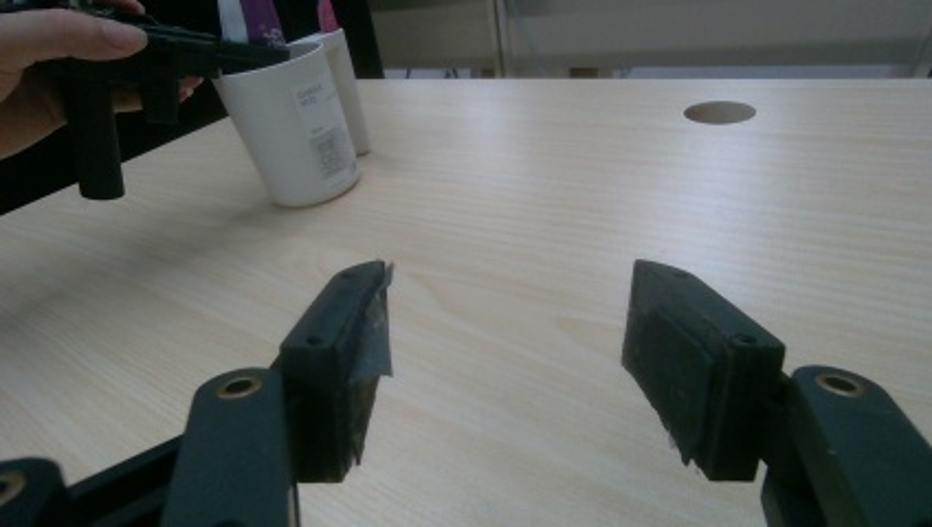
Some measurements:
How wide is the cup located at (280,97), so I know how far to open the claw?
7.2 cm
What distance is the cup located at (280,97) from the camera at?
29.9 cm
